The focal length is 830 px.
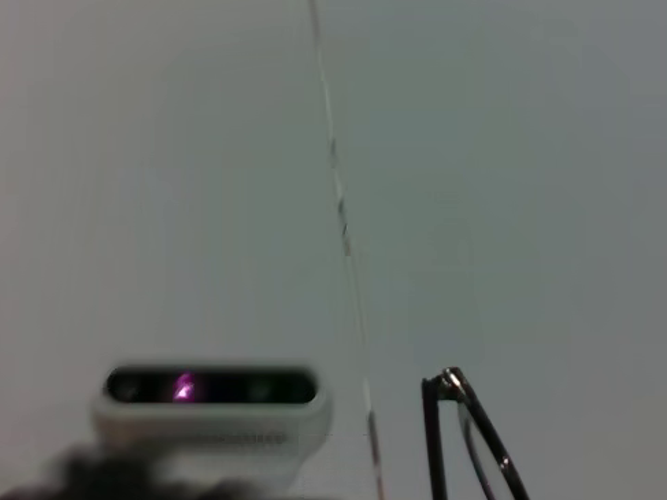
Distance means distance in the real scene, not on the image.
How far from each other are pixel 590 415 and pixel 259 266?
0.861ft

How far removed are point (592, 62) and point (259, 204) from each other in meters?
0.26

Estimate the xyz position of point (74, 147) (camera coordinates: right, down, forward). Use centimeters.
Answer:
(-17.9, -7.1, 58.8)

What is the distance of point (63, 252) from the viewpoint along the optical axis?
595 millimetres

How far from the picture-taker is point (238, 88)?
1.912 feet

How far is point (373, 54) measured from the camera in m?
0.58

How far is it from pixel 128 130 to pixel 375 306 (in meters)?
0.21

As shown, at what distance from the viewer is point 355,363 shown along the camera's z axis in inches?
23.42

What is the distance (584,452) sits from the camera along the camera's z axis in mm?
597

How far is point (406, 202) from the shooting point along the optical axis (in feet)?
1.94

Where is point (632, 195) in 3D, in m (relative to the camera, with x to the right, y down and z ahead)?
(0.212, -0.039, 0.580)

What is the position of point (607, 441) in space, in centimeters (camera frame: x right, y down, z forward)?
(19.8, 13.9, 59.7)

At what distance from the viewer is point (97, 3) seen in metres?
0.58

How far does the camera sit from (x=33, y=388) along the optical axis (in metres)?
0.60

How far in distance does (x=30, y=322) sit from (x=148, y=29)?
0.22m

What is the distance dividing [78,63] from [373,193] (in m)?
0.22

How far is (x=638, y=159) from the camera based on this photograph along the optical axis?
0.58m

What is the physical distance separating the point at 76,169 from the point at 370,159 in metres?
0.20
